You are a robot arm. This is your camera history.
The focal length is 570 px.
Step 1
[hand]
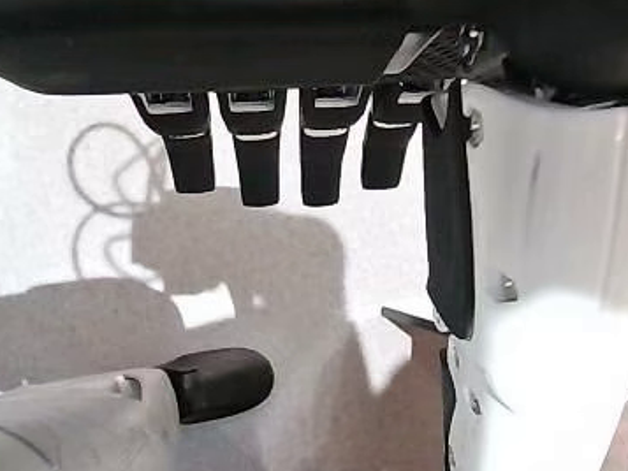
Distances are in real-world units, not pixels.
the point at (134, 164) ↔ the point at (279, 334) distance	23.3 cm
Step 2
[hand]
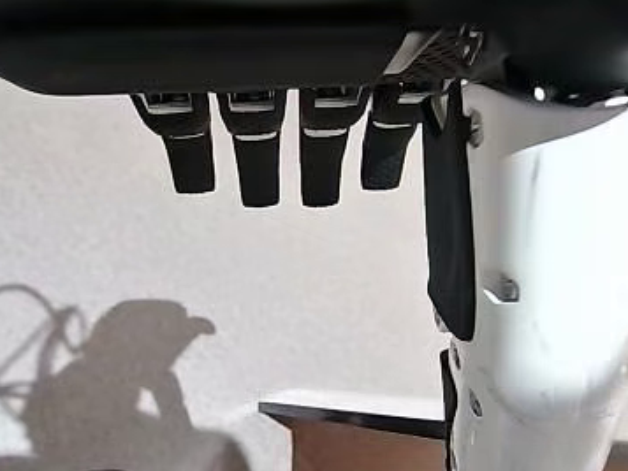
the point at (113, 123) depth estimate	70.1 cm
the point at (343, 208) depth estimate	78.4 cm
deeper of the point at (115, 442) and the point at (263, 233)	the point at (263, 233)
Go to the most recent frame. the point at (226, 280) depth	67.5 cm
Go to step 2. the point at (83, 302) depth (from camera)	59.9 cm
